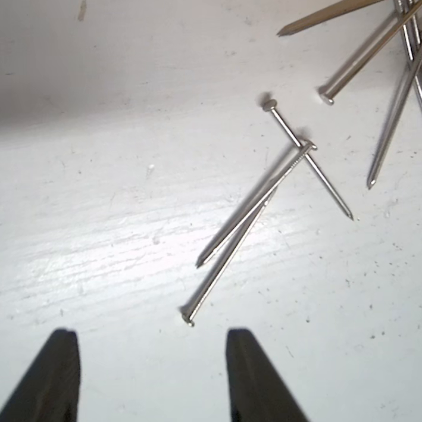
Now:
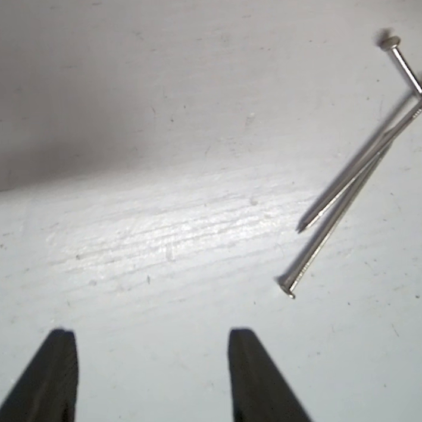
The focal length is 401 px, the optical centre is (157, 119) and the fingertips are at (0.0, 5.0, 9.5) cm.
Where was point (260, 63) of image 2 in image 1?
[157, 123]
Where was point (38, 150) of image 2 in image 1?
out of view
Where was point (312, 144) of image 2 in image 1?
[207, 190]
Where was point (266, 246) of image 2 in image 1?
[169, 280]
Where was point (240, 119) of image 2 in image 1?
[141, 170]
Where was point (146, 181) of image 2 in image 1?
[58, 225]
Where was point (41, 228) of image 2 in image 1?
out of view
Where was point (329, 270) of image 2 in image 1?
[226, 300]
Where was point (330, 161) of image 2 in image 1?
[223, 205]
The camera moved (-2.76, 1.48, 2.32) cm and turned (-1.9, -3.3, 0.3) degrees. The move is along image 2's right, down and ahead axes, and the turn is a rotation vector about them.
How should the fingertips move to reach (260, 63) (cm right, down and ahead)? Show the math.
Match in image 1: (157, 123)
Lens distortion: small
Corrected for the turn = (157, 123) rotated by (1.9, 3.3, -0.3) degrees = (180, 110)
Shift in x = 180 - 260 = -80 px
Pixels from centre = 180 - 157 = 23 px
Depth = (focal length * move right - pixels from centre * move ahead) / shift = (401 * (-2.76) - 23 * 2.32) / (-80) = (-1106.76 - 53.36) / (-80) = -1160.12 / (-80) = 14.5 cm
Right of the camera = (x - centre x) * depth / focal length = (260 - 157) * 14.5 / 401 = 3.7 cm
Down from the camera = (y - centre y) * depth / focal length = (63 - 119) * 14.5 / 401 = -2.0 cm
From the fingertips = (right, down, depth) - fingertips = (3.7, -2.0, 14.5) - (0.0, 5.0, 9.5) = (3.7, -7.0, 5.0) cm
Is that point where the fingertips would close? no
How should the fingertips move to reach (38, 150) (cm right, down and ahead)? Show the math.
Match in image 1: out of view, so can't triangulate
Depth by eye ~ 13.8 cm
Right of the camera = (x - centre x) * depth / focal length = (38 - 157) * 13.8 / 401 = -4.1 cm
Down from the camera = (y - centre y) * depth / focal length = (150 - 119) * 13.8 / 401 = 1.1 cm
From the fingertips = (right, down, depth) - fingertips = (-4.1, 1.1, 13.8) - (0.0, 5.0, 9.5) = (-4.1, -3.9, 4.3) cm
Is that point where the fingertips would close? no
